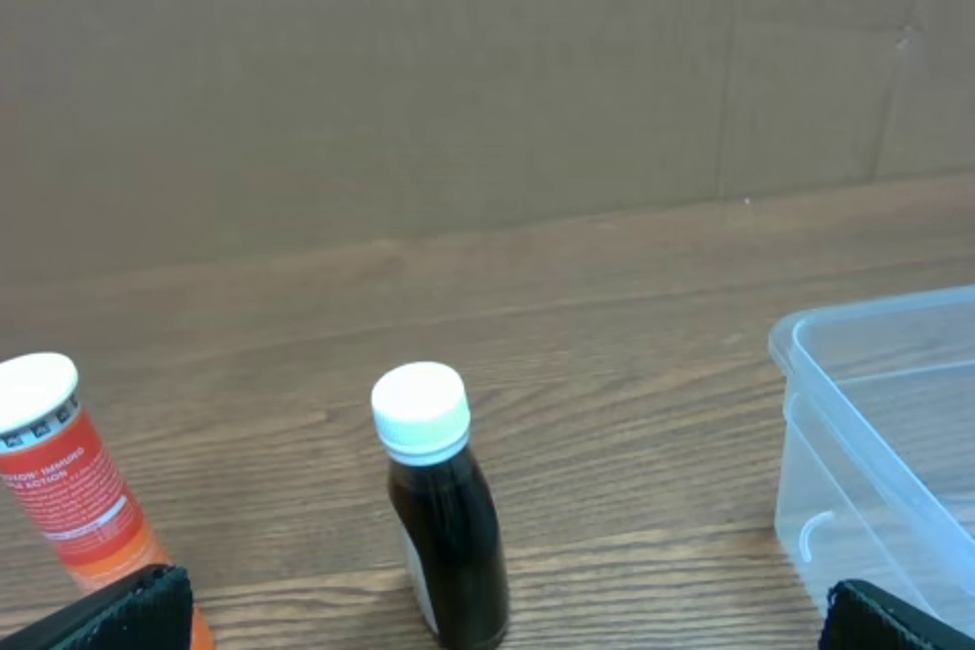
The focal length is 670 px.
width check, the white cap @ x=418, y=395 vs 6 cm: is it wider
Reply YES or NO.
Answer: NO
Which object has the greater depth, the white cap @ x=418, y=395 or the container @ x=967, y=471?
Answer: the container
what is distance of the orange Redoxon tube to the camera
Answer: ~18.0 cm
